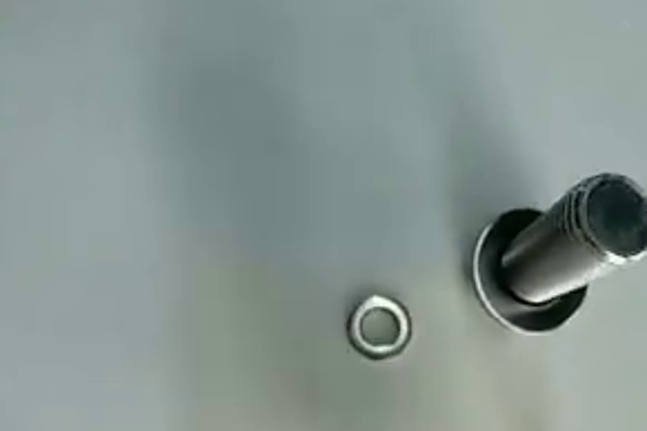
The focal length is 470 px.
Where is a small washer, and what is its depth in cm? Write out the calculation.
Location: (379, 307)
Opposite edges: (347, 327), (410, 327)
Size in the image = 410 - 347 = 63 px
Actual size ~ 1.9 cm
Distance from the camera = focal length * actual size / size in the image = 470 * 1.9 / 63 = 14.2 cm
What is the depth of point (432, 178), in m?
0.150
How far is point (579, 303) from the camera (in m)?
0.125
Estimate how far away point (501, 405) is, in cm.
13.7
